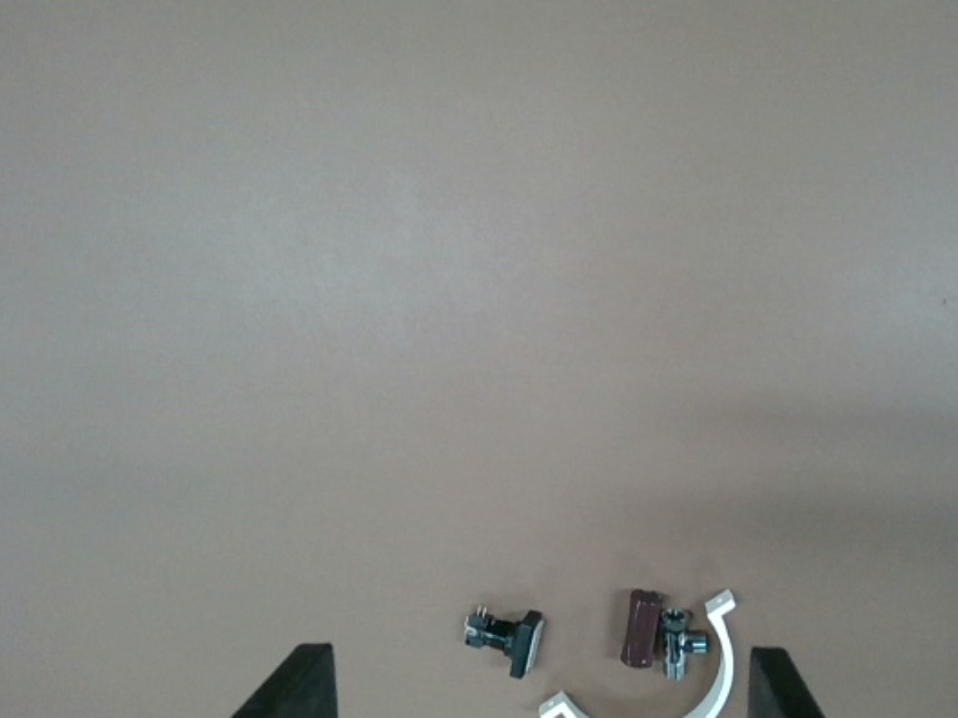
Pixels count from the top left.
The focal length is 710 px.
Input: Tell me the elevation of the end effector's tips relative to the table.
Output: 17.3 inches.
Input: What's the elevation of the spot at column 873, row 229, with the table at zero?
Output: 0.0 inches.
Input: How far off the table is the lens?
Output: 23.4 inches.
